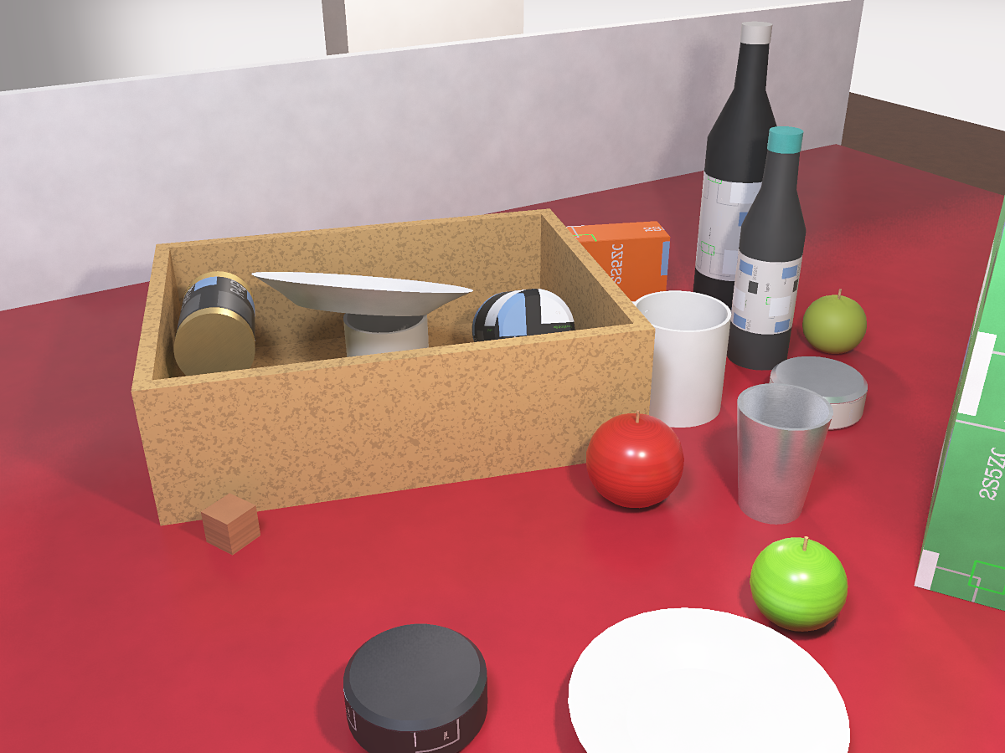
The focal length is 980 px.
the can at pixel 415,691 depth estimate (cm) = 56.5
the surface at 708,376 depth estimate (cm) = 86.2
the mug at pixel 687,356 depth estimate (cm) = 84.6
